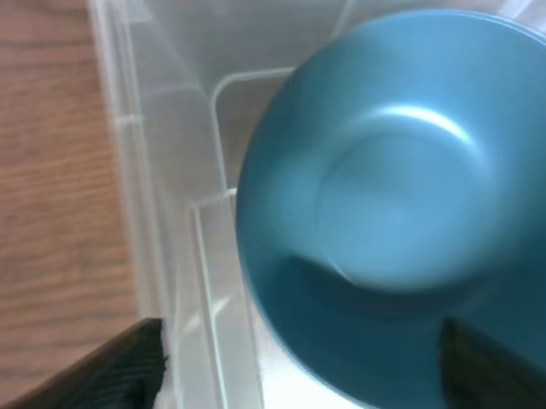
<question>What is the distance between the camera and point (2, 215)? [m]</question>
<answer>Around 0.232 m.</answer>
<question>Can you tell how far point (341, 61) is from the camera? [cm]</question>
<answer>16.6 cm or so.</answer>
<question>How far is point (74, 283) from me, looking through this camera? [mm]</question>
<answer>Around 234 mm.</answer>
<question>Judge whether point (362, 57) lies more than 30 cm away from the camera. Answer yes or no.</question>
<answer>No.</answer>
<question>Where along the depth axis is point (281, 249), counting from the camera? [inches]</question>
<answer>About 6.8 in.</answer>
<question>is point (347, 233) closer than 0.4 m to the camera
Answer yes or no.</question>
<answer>Yes.</answer>
